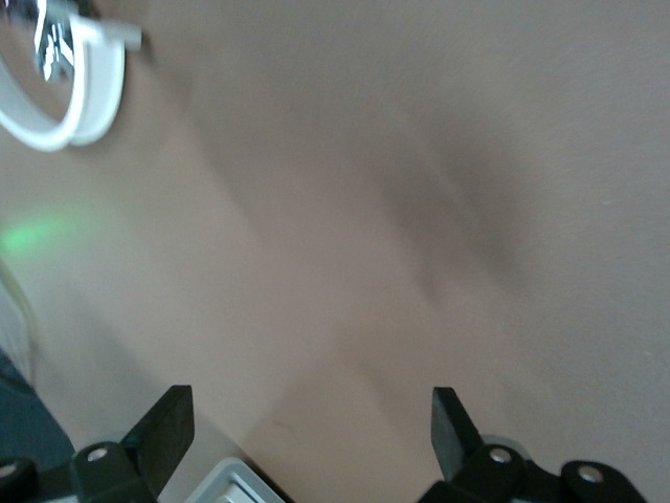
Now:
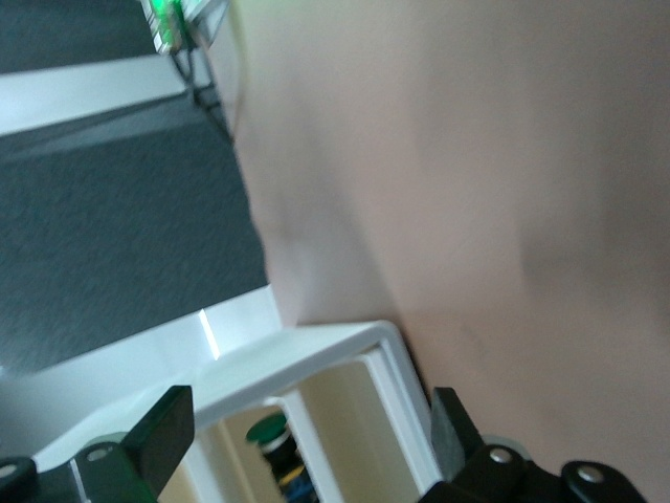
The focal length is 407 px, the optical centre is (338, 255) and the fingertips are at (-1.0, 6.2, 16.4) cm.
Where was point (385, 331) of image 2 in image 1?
[232, 466]
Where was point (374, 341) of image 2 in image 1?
[224, 479]
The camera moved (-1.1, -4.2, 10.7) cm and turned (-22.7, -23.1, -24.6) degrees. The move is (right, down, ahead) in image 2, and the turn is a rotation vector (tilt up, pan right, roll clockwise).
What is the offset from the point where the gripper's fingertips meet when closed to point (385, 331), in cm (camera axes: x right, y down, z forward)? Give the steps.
In image 1: (232, 466)
Lens distortion: small
With the camera's turn undone = (232, 466) rotated by (22.7, 23.1, 24.6) degrees = (363, 266)
Disparity in y = 266 − 331 = -65 px
Pixels from centre = 266 − 255 = 11 px
Depth = (focal length × move down − pixels from centre × move ahead) / disparity = (407 × (-4.2) − 11 × 10.7) / (-65) = (-1709.4 − 117.7) / (-65) = -1827.1 / (-65) = 28.1 cm
Right of the camera = (x − centre x) × depth / focal length = (385 − 338) × 28.1 / 407 = 3.2 cm
Down from the camera = (y − centre y) × depth / focal length = (331 − 255) × 28.1 / 407 = 5.2 cm
Offset = (right, down, depth) − fingertips = (3.2, 5.2, 28.1) − (-1.0, 6.2, 16.4) = (4.2, -1.0, 11.7) cm
If I closed now, would that point be between the fingertips? no
